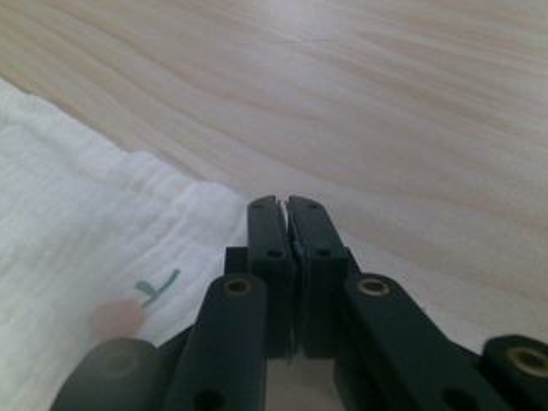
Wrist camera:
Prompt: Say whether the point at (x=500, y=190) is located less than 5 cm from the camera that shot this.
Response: No

